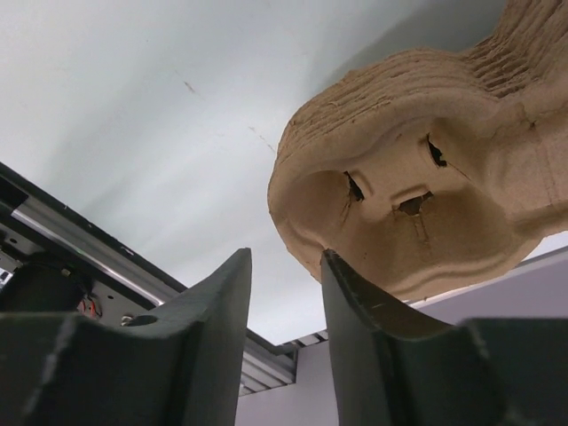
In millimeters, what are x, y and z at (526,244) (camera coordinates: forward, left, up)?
(142, -98, -12)

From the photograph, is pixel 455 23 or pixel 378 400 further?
pixel 455 23

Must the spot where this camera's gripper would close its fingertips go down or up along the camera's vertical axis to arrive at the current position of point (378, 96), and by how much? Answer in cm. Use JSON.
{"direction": "up", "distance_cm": 6.0}

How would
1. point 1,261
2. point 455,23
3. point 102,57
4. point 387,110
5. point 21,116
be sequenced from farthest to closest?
point 1,261
point 21,116
point 102,57
point 455,23
point 387,110

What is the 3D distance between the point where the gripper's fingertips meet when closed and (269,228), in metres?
0.131

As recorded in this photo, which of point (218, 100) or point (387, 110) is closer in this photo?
point (387, 110)

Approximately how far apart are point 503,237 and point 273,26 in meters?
0.153

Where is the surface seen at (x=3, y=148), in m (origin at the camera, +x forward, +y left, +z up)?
(0.251, 0.208, 0.049)

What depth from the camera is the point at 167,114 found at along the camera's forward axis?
0.222 m

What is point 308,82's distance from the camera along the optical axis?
0.201 metres

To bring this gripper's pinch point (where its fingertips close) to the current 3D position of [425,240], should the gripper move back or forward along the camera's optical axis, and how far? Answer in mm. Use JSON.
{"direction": "forward", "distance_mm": 21}

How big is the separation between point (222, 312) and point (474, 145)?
4.31 inches

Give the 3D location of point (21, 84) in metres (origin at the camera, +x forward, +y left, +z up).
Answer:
(0.217, 0.169, 0.083)

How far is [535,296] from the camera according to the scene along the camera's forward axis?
0.295m

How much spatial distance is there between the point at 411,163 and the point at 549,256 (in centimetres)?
19.2

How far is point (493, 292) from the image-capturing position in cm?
31.3

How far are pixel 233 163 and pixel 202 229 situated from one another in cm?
7.3

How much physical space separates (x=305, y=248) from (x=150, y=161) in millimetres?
147

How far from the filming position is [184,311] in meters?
0.080

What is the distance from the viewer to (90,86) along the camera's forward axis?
214mm

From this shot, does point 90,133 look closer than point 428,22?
No

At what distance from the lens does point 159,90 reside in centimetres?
21.2

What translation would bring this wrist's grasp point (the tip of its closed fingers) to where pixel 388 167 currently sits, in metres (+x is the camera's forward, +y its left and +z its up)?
(0.022, -0.051, 0.041)

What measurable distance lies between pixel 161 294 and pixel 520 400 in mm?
361

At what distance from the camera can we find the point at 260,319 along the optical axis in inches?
14.26

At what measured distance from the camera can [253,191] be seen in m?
0.256

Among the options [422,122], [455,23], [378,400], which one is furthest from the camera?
[455,23]
